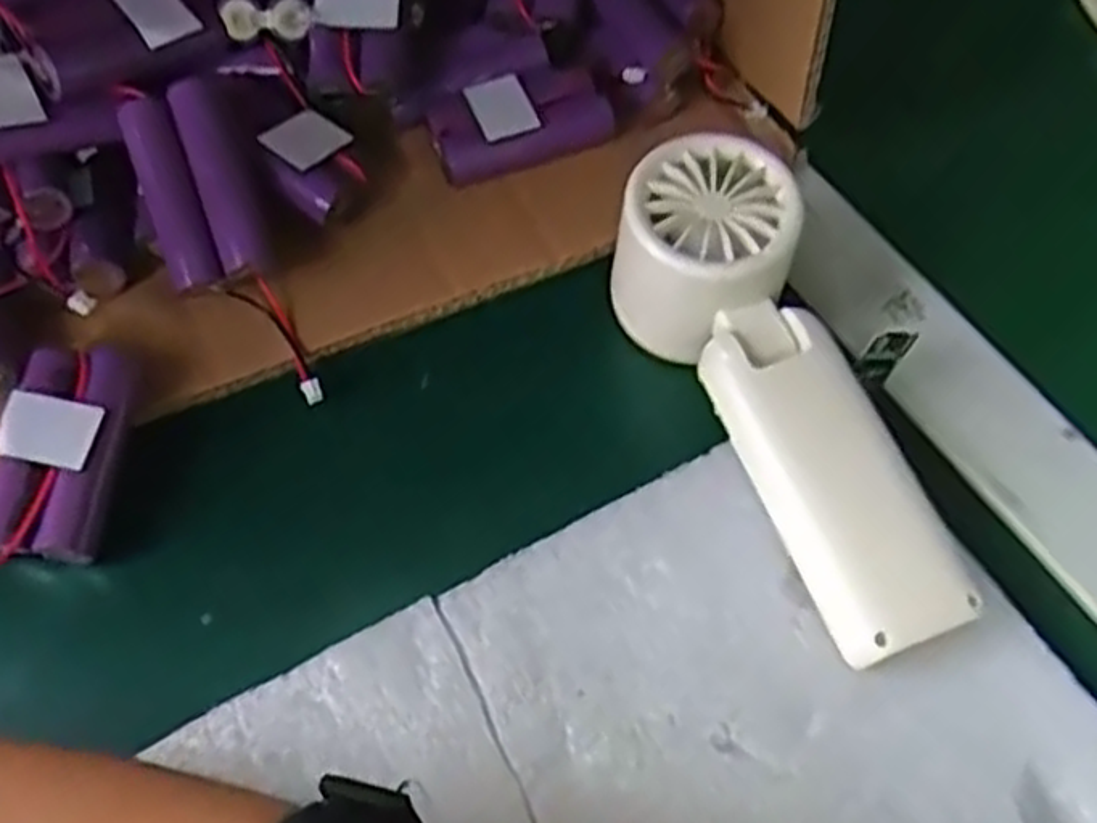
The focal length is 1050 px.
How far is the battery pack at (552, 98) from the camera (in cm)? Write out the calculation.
Opposite edges: (437, 149), (605, 97)
True size ≈ 6.6 cm
Apparent size = √((605 − 437)² + (149 − 97)²) = 176 px
Distance from the camera = focal length × true size / apparent size = 1050 × 6.6 / 176 = 39.4 cm
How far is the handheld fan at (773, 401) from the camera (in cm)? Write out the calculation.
Opposite edges: (660, 143), (887, 658)
True size ≈ 17.4 cm
Apparent size = √((887 − 660)² + (658 − 143)²) = 563 px
Distance from the camera = focal length × true size / apparent size = 1050 × 17.4 / 563 = 32.5 cm
